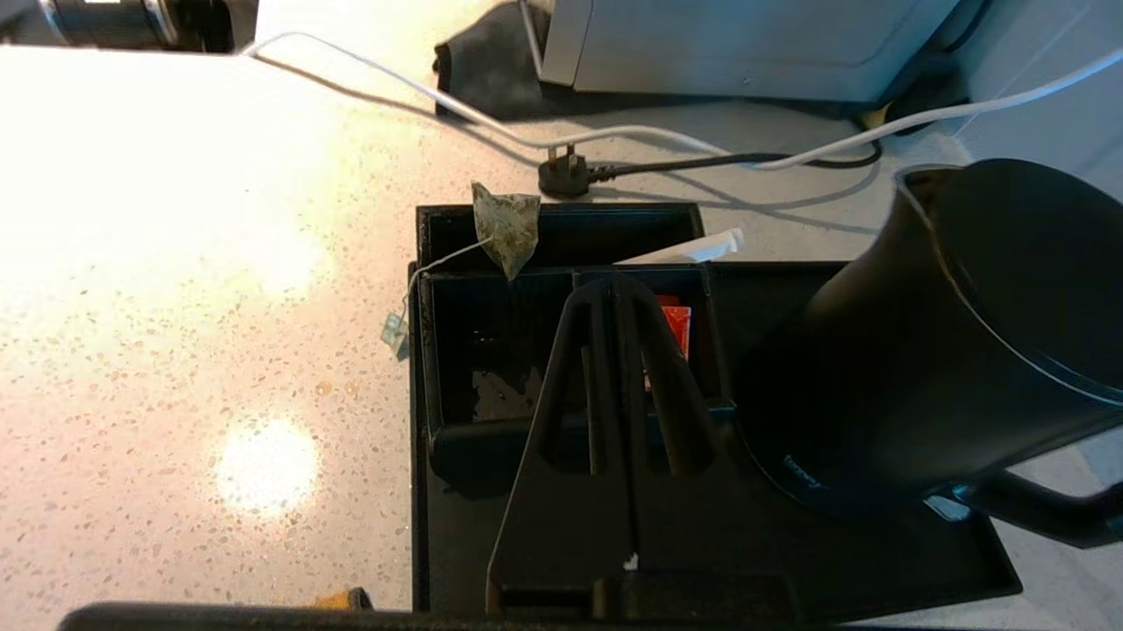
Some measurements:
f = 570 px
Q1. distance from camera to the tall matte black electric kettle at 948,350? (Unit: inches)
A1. The tall matte black electric kettle at 948,350 sits about 8.7 in away.

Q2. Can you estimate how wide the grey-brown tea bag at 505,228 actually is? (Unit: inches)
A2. About 1.2 in across.

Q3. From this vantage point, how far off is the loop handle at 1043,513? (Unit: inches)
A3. 11.6 in from the camera.

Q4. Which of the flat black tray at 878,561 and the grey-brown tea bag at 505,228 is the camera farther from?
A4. I'd go with the flat black tray.

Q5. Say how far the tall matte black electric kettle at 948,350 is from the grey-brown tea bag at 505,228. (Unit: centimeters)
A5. Estimated: 19.5 cm.

